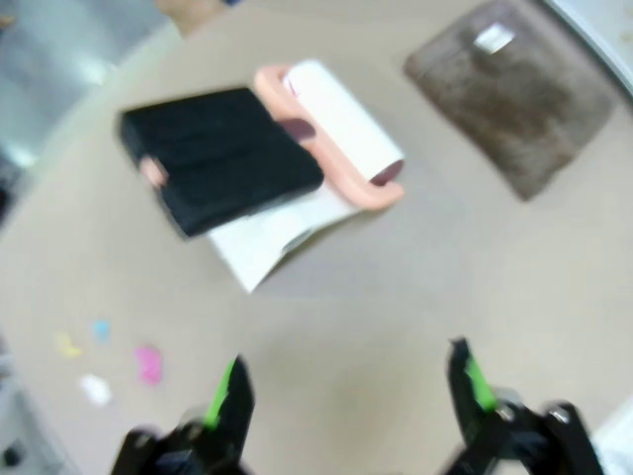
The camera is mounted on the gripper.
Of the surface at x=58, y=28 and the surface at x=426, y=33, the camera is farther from the surface at x=58, y=28.
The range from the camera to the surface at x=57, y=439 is 30 centimetres.
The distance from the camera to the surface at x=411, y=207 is 28 centimetres.
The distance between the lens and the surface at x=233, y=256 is 28 centimetres.
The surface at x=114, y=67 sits 130 centimetres from the camera.
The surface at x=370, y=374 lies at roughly 28 centimetres from the camera.
